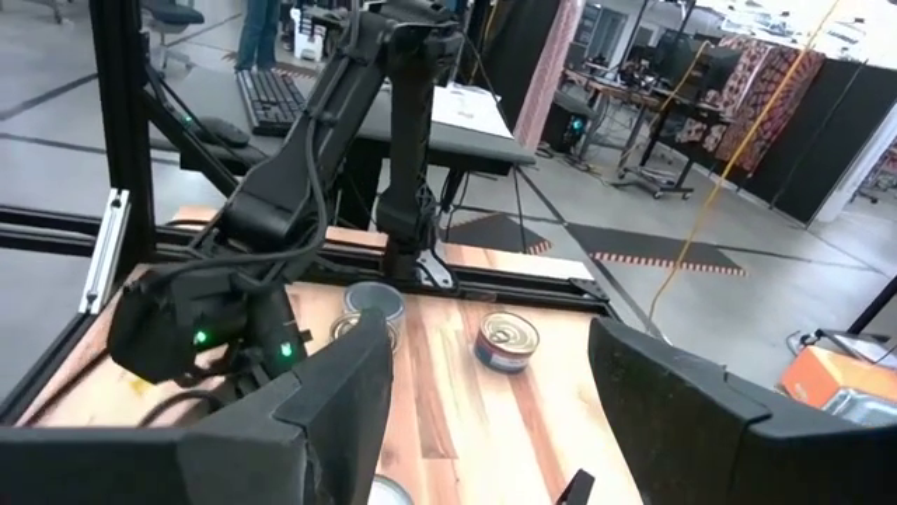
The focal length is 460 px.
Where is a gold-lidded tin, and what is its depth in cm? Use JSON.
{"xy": [506, 344], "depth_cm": 60.5}
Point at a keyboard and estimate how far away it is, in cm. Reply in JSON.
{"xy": [272, 97], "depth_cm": 107.8}
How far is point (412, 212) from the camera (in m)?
0.640
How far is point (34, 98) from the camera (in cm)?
293.0
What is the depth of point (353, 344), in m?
0.088
